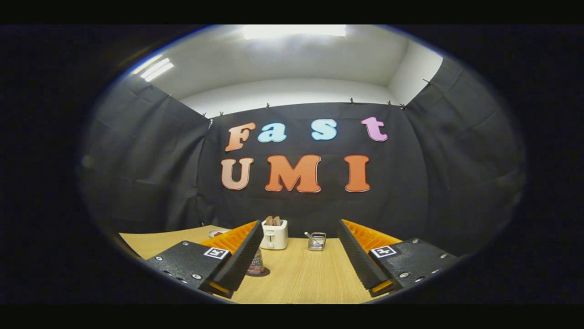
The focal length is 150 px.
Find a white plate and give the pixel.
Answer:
(214, 231)

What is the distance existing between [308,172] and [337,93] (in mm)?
1205

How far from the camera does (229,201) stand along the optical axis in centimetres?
111.8

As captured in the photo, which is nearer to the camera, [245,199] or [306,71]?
[245,199]

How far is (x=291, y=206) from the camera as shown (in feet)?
3.321

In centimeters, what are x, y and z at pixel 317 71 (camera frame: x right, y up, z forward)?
(27.2, 145.6, 151.5)

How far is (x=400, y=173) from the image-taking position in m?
0.927

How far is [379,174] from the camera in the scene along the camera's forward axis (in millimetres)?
958

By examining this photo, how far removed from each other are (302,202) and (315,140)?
0.519 m

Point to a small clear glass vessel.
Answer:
(316, 241)

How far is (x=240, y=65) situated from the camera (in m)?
1.334

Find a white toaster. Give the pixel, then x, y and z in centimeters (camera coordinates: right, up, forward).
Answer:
[273,234], at (-11.1, -36.3, 67.8)

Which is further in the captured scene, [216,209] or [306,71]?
[306,71]

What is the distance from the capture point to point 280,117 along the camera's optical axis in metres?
1.194

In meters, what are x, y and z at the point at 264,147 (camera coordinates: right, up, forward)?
(-0.248, 0.210, 1.151)

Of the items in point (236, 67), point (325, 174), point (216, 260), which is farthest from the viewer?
point (236, 67)

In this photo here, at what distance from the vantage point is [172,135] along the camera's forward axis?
0.840 m

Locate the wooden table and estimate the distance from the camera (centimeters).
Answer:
(301, 278), 39.0 centimeters

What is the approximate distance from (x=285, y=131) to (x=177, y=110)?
99.3 cm

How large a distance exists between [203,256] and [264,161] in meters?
1.087

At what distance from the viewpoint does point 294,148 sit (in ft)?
3.615

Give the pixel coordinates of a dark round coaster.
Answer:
(263, 273)
